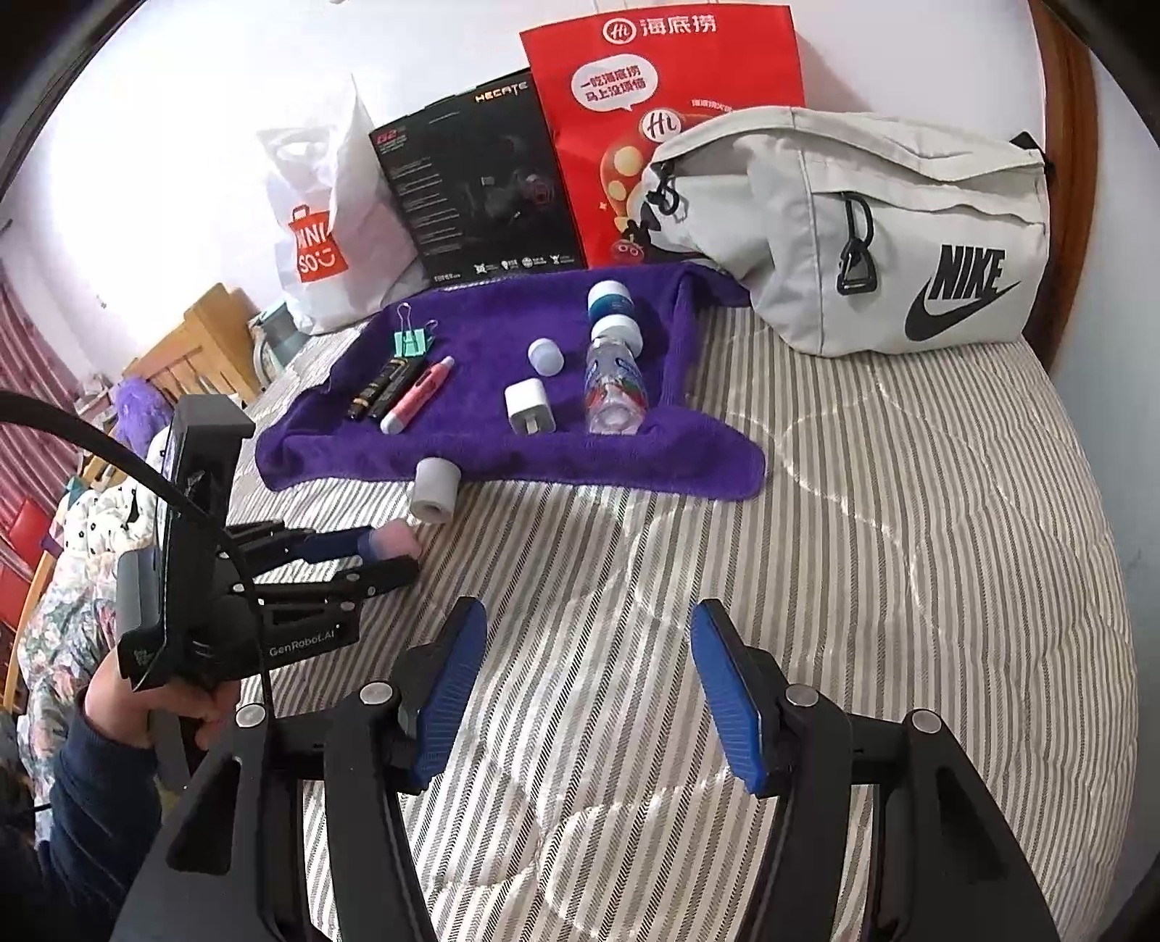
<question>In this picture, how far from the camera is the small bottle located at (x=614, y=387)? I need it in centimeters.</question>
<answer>The camera is 24.6 centimeters from the small bottle located at (x=614, y=387).</answer>
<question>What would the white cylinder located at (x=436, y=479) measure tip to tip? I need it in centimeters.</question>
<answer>It's 4.0 centimeters long.</answer>
